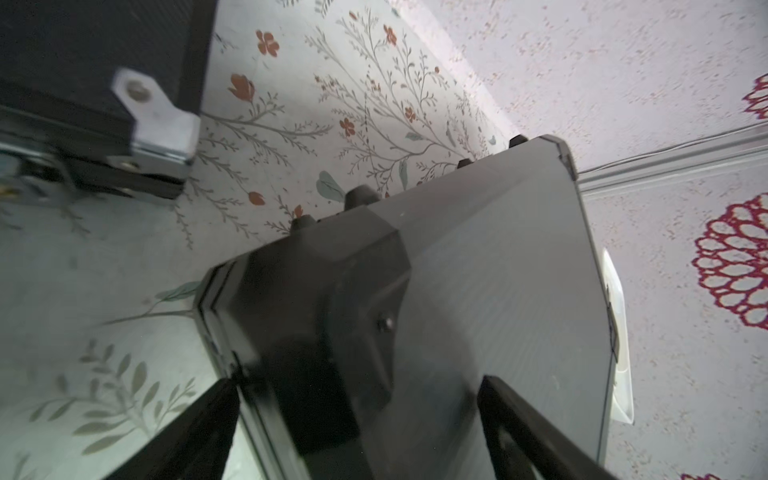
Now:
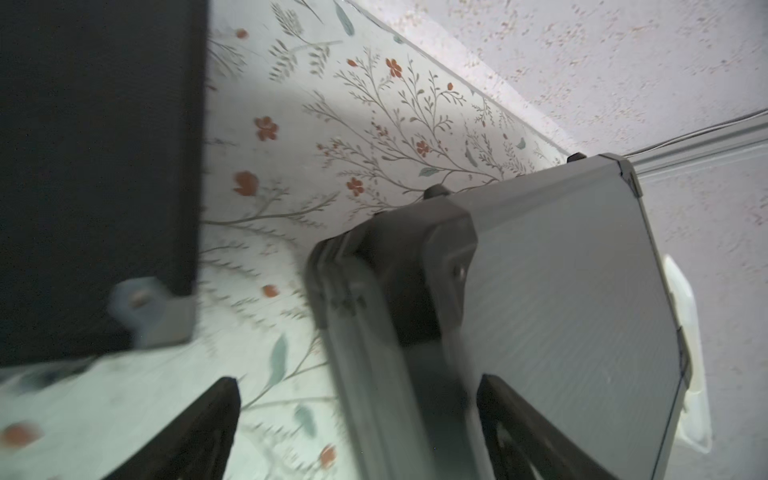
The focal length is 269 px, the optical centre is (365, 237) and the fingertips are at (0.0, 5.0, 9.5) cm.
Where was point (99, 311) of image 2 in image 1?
[98, 90]
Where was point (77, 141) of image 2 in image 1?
out of view
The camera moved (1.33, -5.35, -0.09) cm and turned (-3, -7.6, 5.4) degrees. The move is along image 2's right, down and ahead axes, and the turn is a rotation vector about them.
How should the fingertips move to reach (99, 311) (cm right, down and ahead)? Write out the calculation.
In image 1: (98, 90)
Lens distortion: small
Without the rotation = (98, 90) rotated by (3, 7.6, -5.4) degrees = (144, 112)
Disparity in y = 112 - 311 = -199 px
Pixels from centre = 112 - 237 = -125 px
Depth = (focal length * move down - pixels from centre * move ahead) / disparity = (269 * (-5.35) - (-125) * (-0.09)) / (-199) = (-1439.15 - 11.25) / (-199) = -1450.4 / (-199) = 7.3 cm
Right of the camera = (x - centre x) * depth / focal length = (99 - 365) * 7.3 / 269 = -7.2 cm
Down from the camera = (y - centre y) * depth / focal length = (311 - 237) * 7.3 / 269 = 2.0 cm
From the fingertips = (right, down, depth) - fingertips = (-7.2, 2.0, 7.3) - (0.0, 5.0, 9.5) = (-7.2, -3.0, -2.2) cm
Would closing now pinch that exact spot? no
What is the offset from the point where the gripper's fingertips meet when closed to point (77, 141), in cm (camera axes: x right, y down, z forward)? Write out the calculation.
In image 1: out of view, so can't triangulate
Estimated depth: about 8.5 cm
Right of the camera = (x - centre x) * depth / focal length = (77 - 365) * 8.5 / 269 = -9.1 cm
Down from the camera = (y - centre y) * depth / focal length = (141 - 237) * 8.5 / 269 = -3.0 cm
From the fingertips = (right, down, depth) - fingertips = (-9.1, -3.0, 8.5) - (0.0, 5.0, 9.5) = (-9.1, -8.0, -1.0) cm
Would closing now pinch that exact spot? no
